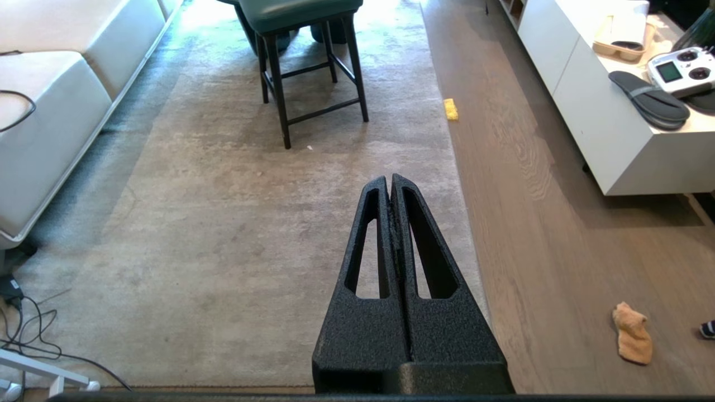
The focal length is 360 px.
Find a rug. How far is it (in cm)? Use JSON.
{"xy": [235, 234], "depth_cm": 137.6}
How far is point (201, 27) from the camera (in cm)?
238.9
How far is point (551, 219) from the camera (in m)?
1.365
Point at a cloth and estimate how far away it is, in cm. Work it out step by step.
Location: (632, 333)
Endpoints: (627, 304), (638, 363)
Apparent span = √((638 − 627)² + (363 − 304)²) = 60 px
Actual span ≈ 17.0 cm
Distance = focal length × actual span ÷ apparent span = 360 × 17.0 ÷ 60 = 102.0 cm
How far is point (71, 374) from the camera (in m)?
1.043
